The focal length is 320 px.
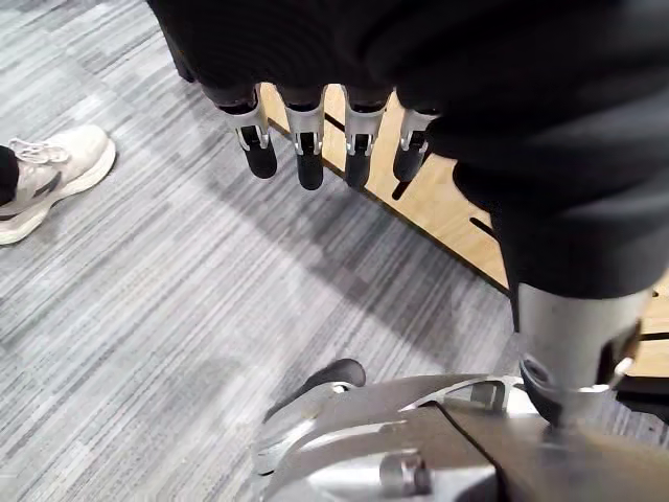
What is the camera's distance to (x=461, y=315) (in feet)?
2.040

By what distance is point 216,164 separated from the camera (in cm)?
66.7

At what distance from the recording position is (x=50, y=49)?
0.701 meters

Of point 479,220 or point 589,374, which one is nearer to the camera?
point 589,374

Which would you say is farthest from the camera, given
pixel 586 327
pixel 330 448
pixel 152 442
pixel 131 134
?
pixel 131 134

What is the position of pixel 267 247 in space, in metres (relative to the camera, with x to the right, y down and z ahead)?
(-0.150, -0.026, 0.621)

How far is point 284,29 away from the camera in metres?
0.062

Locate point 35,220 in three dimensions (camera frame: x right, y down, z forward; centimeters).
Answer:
(-54.7, -7.2, 56.0)

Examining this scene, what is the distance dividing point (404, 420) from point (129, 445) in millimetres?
532

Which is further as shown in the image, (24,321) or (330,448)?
(24,321)

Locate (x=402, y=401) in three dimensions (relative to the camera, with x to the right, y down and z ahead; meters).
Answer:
(0.031, 0.072, 0.162)

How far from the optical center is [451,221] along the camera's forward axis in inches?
21.73

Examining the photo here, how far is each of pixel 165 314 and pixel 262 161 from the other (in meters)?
0.498

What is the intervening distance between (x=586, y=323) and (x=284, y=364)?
1.754 feet

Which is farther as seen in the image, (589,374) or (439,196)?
(439,196)

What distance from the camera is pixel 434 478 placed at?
98 mm

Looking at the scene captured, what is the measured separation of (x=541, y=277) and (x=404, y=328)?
0.555m

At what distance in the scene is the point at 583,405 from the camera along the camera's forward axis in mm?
89

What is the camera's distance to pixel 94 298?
544 mm

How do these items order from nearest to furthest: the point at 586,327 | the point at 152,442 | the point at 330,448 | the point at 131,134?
the point at 586,327 < the point at 330,448 < the point at 152,442 < the point at 131,134

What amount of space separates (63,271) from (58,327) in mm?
99

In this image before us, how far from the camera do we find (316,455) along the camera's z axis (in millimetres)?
127

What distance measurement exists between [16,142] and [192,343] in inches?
19.00
